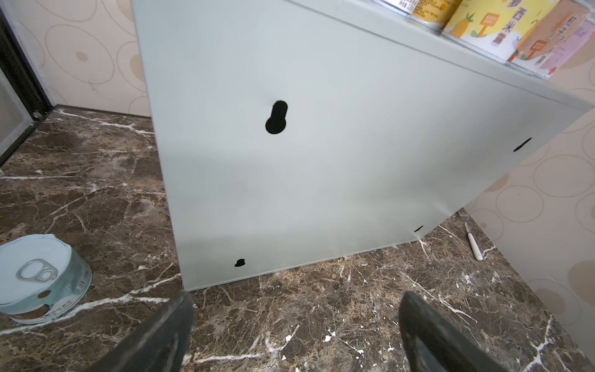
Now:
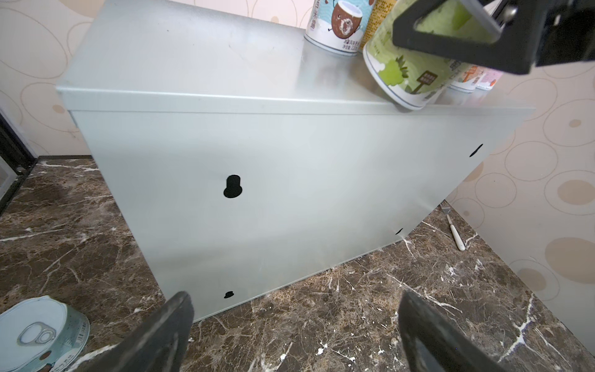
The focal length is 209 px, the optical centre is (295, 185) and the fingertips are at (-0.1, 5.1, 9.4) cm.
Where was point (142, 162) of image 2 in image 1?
[190, 51]
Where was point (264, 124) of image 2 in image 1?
[331, 35]
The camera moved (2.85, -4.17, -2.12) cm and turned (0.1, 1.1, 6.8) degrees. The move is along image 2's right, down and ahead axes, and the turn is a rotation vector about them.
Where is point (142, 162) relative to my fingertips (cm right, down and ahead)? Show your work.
Same point in image 1: (190, 51)
Lens distortion: small
Corrected for the turn = (190, 51) rotated by (-0.1, -1.1, -6.8) degrees = (170, 64)
Shift in y = 64 − 162 = -98 px
Pixels from centre = 64 − 185 = -121 px
Depth = (focal length × move down − pixels from centre × move ahead) / shift = (209 × (-4.17) − (-121) × (-2.12)) / (-98) = (-871.53 − 256.52) / (-98) = -1128.05 / (-98) = 11.5 cm
Right of the camera = (x − centre x) × depth / focal length = (142 − 295) × 11.5 / 209 = -8.4 cm
Down from the camera = (y − centre y) × depth / focal length = (162 − 185) × 11.5 / 209 = -1.3 cm
From the fingertips = (right, down, depth) − fingertips = (-8.4, -1.3, 11.5) − (-0.1, 5.1, 9.4) = (-8.3, -6.4, 2.1) cm
If I closed now, would that point be between the fingertips? no
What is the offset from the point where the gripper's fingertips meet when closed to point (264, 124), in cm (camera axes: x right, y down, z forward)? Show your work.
Same point in image 1: (331, 35)
Lens distortion: small
Corrected for the turn = (331, 35) rotated by (-0.1, -1.1, -6.8) degrees = (309, 33)
Shift in y = 33 − 124 = -91 px
Pixels from centre = 33 − 185 = -152 px
Depth = (focal length × move down − pixels from centre × move ahead) / shift = (209 × (-4.17) − (-152) × (-2.12)) / (-91) = (-871.53 − 322.24) / (-91) = -1193.77 / (-91) = 13.1 cm
Right of the camera ≈ -1.9 cm
Down from the camera ≈ -3.6 cm
From the fingertips = (right, down, depth) − fingertips = (-1.9, -3.6, 13.1) − (-0.1, 5.1, 9.4) = (-1.8, -8.7, 3.7) cm
If I closed now, would that point be between the fingertips? no
